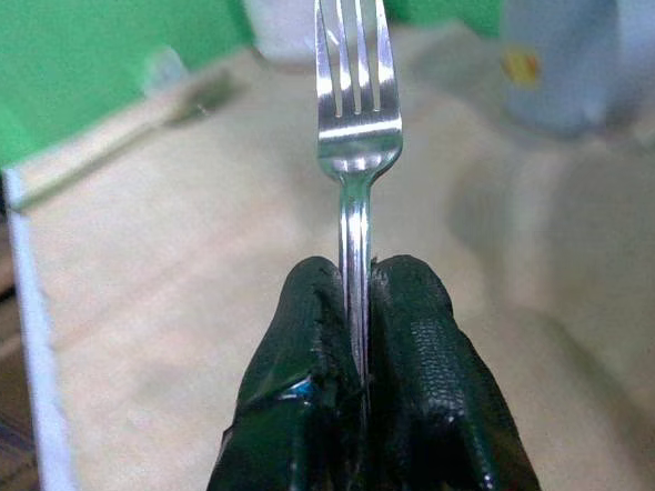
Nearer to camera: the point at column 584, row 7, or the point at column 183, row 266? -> the point at column 584, row 7
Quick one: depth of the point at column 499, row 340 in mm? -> ~130 mm
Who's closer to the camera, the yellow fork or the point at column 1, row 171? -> no yellow fork visible
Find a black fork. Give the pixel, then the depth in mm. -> not found
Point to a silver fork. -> column 356, row 149
